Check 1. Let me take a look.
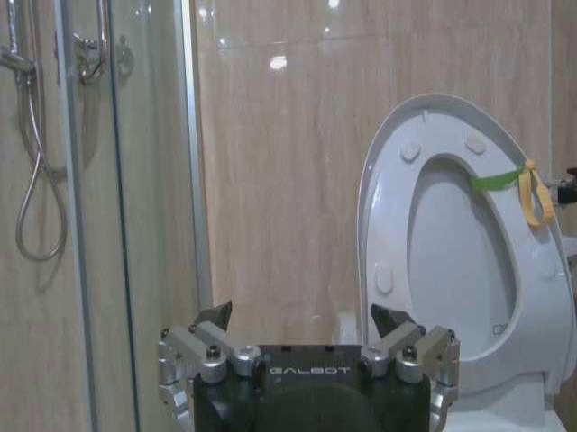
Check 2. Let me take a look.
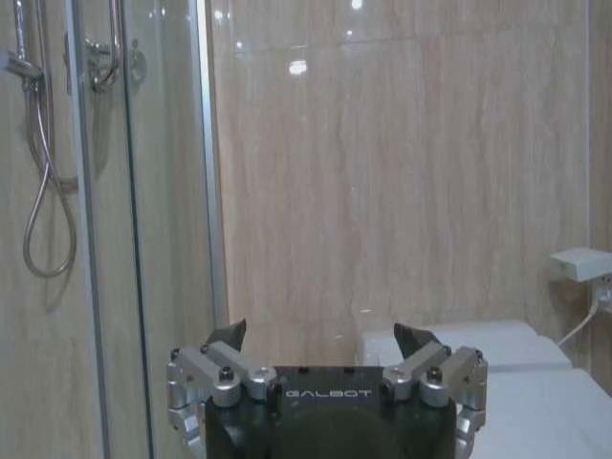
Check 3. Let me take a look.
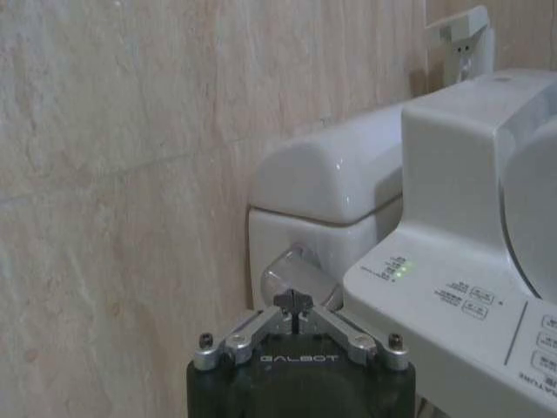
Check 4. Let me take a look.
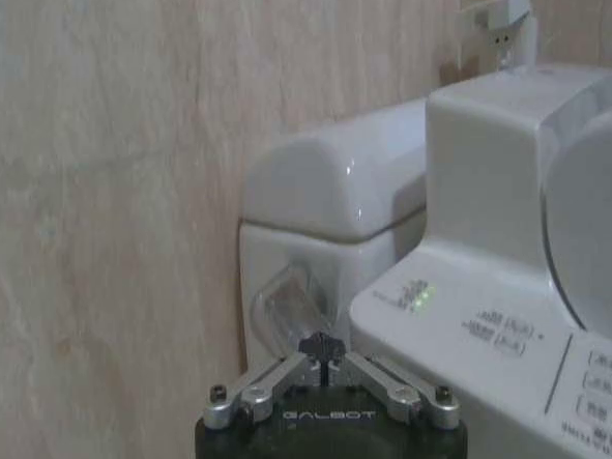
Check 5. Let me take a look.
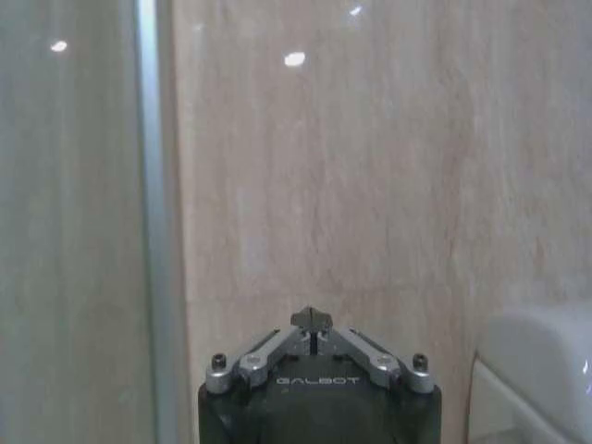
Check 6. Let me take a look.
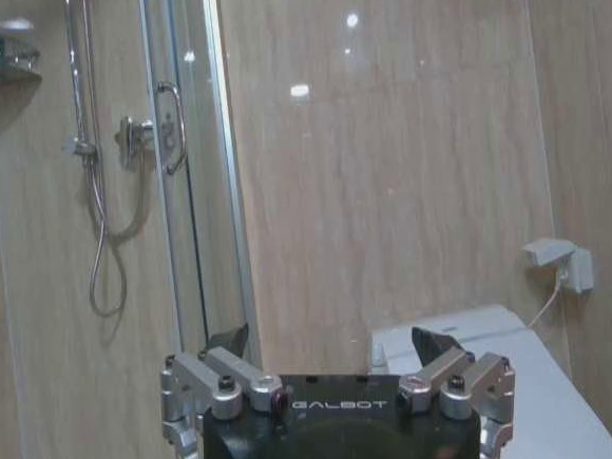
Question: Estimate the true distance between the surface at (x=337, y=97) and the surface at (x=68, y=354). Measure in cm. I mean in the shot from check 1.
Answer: 102.7 cm

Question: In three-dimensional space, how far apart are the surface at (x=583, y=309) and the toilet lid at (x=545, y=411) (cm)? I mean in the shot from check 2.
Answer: 42.7 cm

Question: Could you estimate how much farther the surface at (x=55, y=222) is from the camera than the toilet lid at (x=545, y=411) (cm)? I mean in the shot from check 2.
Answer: 28.0 cm

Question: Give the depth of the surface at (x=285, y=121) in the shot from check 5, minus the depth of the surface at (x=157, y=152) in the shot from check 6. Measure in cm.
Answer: -35.7 cm

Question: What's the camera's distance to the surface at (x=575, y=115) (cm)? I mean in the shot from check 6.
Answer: 100.7 cm

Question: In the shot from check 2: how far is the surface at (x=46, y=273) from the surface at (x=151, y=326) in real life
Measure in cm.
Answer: 60.4 cm

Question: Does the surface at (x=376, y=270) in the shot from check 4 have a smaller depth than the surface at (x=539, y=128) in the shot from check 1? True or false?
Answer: true

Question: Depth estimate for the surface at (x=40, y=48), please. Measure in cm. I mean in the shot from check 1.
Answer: 87.2 cm

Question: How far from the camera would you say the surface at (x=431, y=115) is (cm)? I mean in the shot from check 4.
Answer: 23.5 cm

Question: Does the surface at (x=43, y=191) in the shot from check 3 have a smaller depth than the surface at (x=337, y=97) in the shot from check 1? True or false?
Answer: true

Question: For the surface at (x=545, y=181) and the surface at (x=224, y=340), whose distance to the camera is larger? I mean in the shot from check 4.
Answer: the surface at (x=224, y=340)

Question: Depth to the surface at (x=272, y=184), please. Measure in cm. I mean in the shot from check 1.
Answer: 88.0 cm

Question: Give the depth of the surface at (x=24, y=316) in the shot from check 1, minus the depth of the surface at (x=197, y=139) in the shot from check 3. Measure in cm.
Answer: 53.8 cm

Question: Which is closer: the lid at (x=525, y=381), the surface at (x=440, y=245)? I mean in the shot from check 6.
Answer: the lid at (x=525, y=381)

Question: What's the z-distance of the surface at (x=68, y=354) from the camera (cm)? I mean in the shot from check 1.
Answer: 92.0 cm

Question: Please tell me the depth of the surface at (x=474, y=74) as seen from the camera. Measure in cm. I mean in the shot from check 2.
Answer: 86.0 cm

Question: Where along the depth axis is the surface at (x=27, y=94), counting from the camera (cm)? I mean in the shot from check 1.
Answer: 85.3 cm

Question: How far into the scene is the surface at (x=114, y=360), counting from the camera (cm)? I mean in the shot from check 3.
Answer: 30.4 cm

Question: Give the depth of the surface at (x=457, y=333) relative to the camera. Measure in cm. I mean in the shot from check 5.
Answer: 38.9 cm

